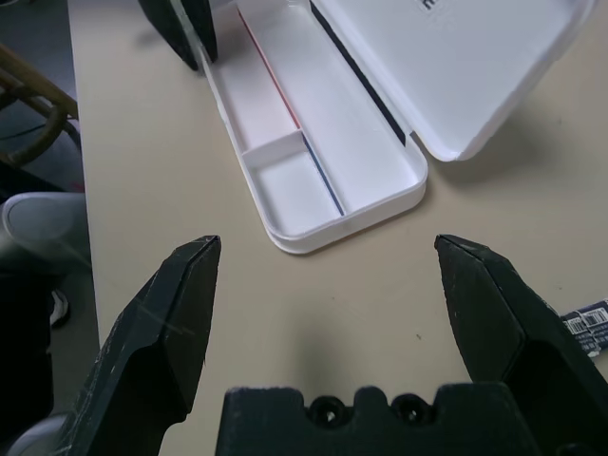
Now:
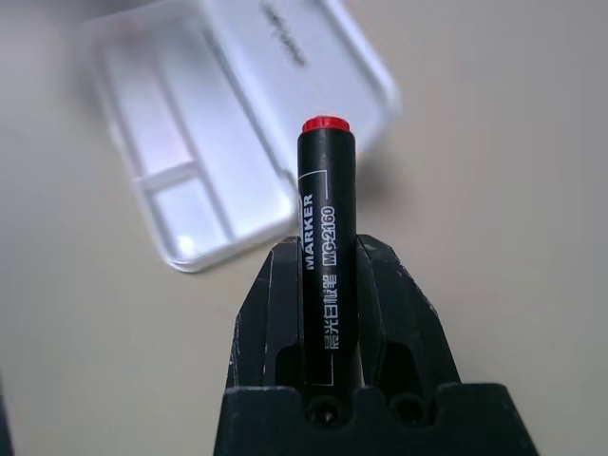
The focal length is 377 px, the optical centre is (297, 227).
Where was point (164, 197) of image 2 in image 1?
[271, 174]
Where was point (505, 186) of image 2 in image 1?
out of view
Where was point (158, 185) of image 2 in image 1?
[263, 162]
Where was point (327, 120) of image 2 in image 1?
moved
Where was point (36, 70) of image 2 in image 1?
[151, 67]
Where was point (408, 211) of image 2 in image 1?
[580, 176]
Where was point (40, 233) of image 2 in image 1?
[146, 215]
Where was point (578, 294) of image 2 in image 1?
out of view
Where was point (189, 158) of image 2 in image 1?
[295, 128]
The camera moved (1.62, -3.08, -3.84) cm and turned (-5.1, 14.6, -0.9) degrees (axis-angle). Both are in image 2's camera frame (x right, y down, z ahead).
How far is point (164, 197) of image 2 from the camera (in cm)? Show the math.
Match in image 1: (271, 174)
Lens distortion: small
Without the rotation = (271, 174) rotated by (5.1, -14.6, 0.9) degrees = (170, 134)
Disparity in y = 134 - 197 = -63 px
Pixels from centre = 134 - 227 = -93 px
Depth = (focal length * move down - pixels from centre * move ahead) / disparity = (377 * (-3.08) - (-93) * (-3.84)) / (-63) = (-1161.16 - 357.12) / (-63) = -1518.28 / (-63) = 24.1 cm
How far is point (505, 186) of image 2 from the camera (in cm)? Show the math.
Match in image 1: out of view, so can't triangulate
Estimated depth ≈ 25.9 cm
